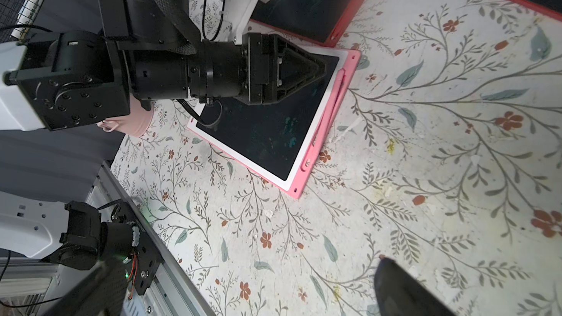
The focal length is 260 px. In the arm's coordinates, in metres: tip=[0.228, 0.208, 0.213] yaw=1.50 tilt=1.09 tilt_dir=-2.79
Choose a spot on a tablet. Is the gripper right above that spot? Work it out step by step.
Tablet: pixel (264, 135)
Going straight down, the gripper lands at: (389, 272)
Error right in the image: about -0.130 m
Error up in the image: about 0.163 m
Image right, in the arm's axes = (cos(yaw), sin(yaw)) = (cos(1.50), sin(1.50)) = (0.071, 0.997)
Image up, in the arm's axes = (-sin(yaw), cos(yaw)) = (-0.997, 0.071)
Move = error right * image right + error up * image up = -0.130 * (0.071, 0.997) + 0.163 * (-0.997, 0.071) = (-0.172, -0.118) m
Goal = tip + move = (0.228, 0.208) + (-0.172, -0.118) = (0.056, 0.090) m
Distance to move = sqrt((-0.172)^2 + (-0.118)^2) = 0.209 m
Lined up (within 0.02 m)? 0.209 >= 0.02, so no
